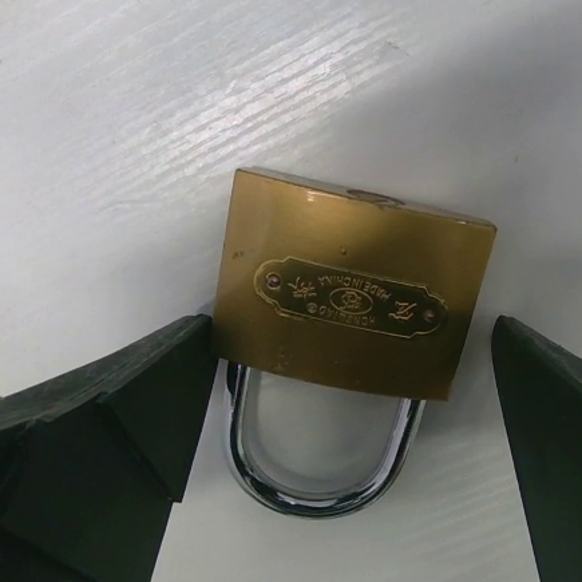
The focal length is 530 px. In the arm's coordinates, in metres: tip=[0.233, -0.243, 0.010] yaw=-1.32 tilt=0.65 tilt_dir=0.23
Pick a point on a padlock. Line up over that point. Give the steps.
Padlock: pixel (351, 286)
Where the gripper would land: (353, 322)
Gap right in the image ≈ 0.000 m
Gap up in the image ≈ 0.015 m
Image right, in the arm's axes = (cos(yaw), sin(yaw)) = (cos(-1.32), sin(-1.32)) = (0.248, -0.969)
Image up, in the arm's axes = (-sin(yaw), cos(yaw)) = (0.969, 0.248)
Move = gap right × image right + gap up × image up = 0.000 × (0.248, -0.969) + 0.015 × (0.969, 0.248) = (0.015, 0.004) m
New position = tip + move = (0.233, -0.243) + (0.015, 0.004) = (0.248, -0.239) m
Distance to move = √(0.015² + 0.004²) = 0.016 m
Lined up already (within 0.02 m)? 0.016 < 0.02, so yes
